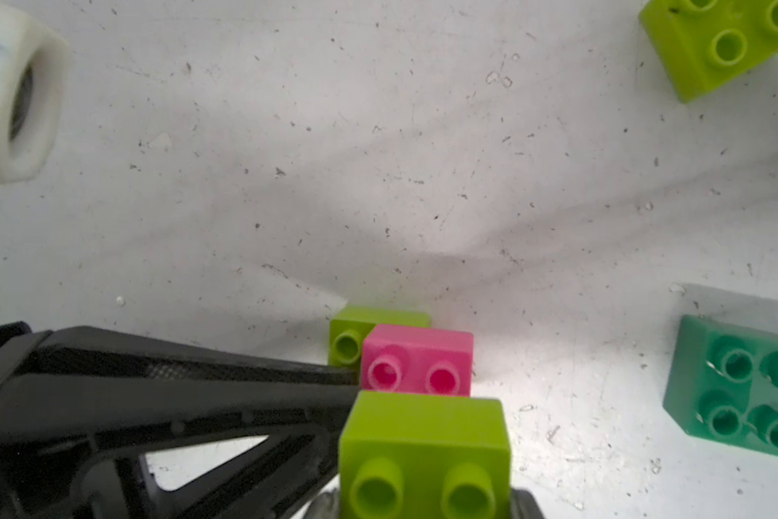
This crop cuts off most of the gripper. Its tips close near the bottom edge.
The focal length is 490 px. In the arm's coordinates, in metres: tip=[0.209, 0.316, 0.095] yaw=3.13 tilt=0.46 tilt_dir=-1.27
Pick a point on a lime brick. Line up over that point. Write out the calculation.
Lime brick: pixel (422, 447)
Where the gripper would land: (431, 517)
Gap right in the picture ≈ -0.001 m
Gap up in the picture ≈ 0.015 m
Picture right, in the arm's axes = (cos(yaw), sin(yaw)) = (cos(3.13), sin(3.13)) = (-1.000, 0.012)
Picture up, in the arm's axes = (-sin(yaw), cos(yaw)) = (-0.012, -1.000)
Move = gap right × picture right + gap up × picture up = -0.001 × (-1.000, 0.012) + 0.015 × (-0.012, -1.000) = (0.001, -0.015) m
Target = tip + move = (0.209, 0.316) + (0.001, -0.015) = (0.210, 0.301) m
Distance to move = √(0.001² + (-0.015)²) = 0.015 m
Lined up already (within 0.02 m)? 0.015 < 0.02, so yes
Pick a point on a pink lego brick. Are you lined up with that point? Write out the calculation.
Pink lego brick: pixel (412, 359)
Where the gripper would land: (431, 517)
Gap right in the picture ≈ -0.012 m
Gap up in the picture ≈ 0.018 m
Picture right, in the arm's axes = (cos(yaw), sin(yaw)) = (cos(3.13), sin(3.13)) = (-1.000, 0.012)
Picture up, in the arm's axes = (-sin(yaw), cos(yaw)) = (-0.012, -1.000)
Move = gap right × picture right + gap up × picture up = -0.012 × (-1.000, 0.012) + 0.018 × (-0.012, -1.000) = (0.012, -0.018) m
Target = tip + move = (0.209, 0.316) + (0.012, -0.018) = (0.221, 0.298) m
Distance to move = √(0.012² + (-0.018)²) = 0.022 m
Lined up (within 0.02 m)? 0.022 ≥ 0.02, so no
